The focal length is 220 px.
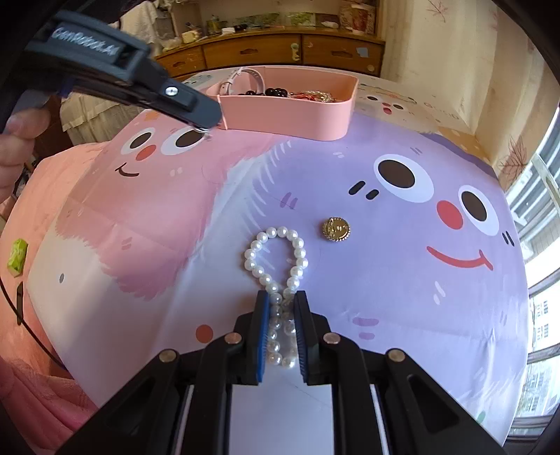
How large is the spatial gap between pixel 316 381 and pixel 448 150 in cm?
31.1

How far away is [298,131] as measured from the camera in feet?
0.686

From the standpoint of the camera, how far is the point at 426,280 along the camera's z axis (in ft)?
0.424

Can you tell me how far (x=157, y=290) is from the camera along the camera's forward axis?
0.140m

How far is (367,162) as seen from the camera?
0.190 meters

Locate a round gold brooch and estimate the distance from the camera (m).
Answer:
(335, 229), 0.149 m

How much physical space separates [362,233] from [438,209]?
9.0 cm

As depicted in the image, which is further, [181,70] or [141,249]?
[181,70]

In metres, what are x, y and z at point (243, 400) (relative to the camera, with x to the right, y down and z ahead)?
(-0.023, 0.097, 0.102)

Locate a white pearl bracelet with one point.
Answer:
(276, 259)

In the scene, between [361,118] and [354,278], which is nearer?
[354,278]

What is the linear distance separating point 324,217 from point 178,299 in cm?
12.5

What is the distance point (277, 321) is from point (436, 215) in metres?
0.163

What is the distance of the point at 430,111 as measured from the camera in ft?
0.862

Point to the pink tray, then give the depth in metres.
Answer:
(287, 116), 0.195 metres

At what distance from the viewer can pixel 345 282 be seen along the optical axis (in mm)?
135

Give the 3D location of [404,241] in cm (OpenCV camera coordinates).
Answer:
(9.5, 0.0, 14.6)

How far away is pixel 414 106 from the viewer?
26.9cm

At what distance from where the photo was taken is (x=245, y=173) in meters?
0.192

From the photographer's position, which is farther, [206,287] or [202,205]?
[202,205]
